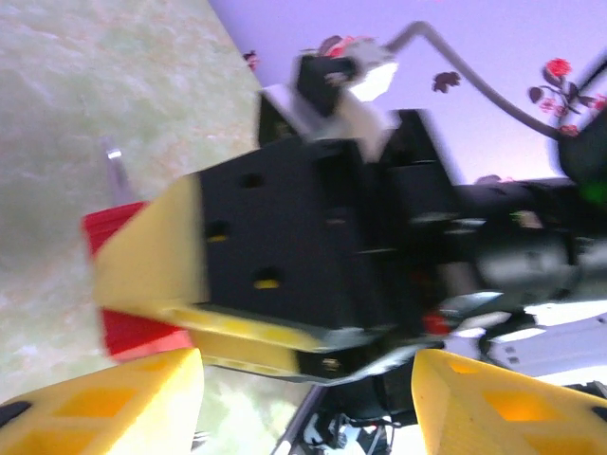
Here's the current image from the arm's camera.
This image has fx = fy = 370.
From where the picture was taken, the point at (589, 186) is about 11.9 cm away.
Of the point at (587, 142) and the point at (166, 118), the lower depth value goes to the point at (587, 142).
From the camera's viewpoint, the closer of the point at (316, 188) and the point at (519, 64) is the point at (316, 188).
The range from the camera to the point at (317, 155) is 11.2 cm.
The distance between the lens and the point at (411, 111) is 11.1 cm.
